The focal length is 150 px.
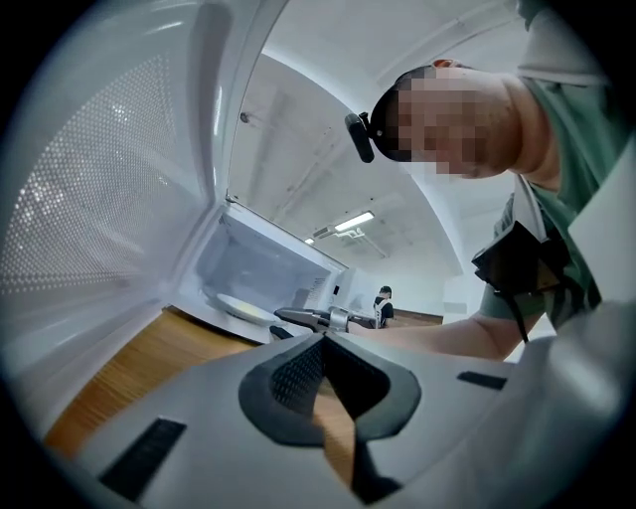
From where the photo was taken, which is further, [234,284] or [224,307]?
[234,284]

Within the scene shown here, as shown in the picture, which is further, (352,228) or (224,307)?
(352,228)

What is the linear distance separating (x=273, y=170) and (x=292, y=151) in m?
0.91

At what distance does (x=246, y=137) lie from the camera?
2.66 meters

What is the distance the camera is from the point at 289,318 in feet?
0.85

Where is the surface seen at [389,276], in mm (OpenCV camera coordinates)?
(1693, 493, 3504)

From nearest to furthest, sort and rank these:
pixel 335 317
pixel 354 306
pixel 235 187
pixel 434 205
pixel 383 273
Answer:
1. pixel 335 317
2. pixel 354 306
3. pixel 434 205
4. pixel 383 273
5. pixel 235 187

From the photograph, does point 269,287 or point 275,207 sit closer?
point 269,287

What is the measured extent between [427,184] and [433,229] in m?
0.52

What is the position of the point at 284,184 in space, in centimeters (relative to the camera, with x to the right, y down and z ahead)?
(-95.2, -195.2, 377.0)

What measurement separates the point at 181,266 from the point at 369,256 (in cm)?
454.5

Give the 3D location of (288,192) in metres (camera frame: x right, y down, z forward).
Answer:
(-0.879, -1.808, 3.982)

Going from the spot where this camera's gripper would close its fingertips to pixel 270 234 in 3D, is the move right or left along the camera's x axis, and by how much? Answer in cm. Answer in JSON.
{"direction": "left", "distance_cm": 11.2}

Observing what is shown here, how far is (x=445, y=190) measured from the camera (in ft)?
5.68

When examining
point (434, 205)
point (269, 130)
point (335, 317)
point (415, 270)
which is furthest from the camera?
point (415, 270)

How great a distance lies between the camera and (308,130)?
2193mm

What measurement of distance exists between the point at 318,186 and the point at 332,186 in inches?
13.94

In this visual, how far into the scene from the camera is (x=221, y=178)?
182mm

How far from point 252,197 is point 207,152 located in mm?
5704

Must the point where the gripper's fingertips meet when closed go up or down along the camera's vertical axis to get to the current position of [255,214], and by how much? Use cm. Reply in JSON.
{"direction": "up", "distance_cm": 14.3}

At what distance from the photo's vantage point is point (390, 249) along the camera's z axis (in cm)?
393.7

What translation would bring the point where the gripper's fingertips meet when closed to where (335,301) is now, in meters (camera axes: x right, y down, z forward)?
(0.028, 0.053, 0.239)

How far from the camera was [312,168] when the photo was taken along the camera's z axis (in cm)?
286.5

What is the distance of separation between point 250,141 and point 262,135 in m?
0.44

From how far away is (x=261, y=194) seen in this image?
4.59 meters

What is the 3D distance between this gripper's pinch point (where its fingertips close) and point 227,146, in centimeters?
21.3

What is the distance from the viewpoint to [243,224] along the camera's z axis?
28.7 centimetres
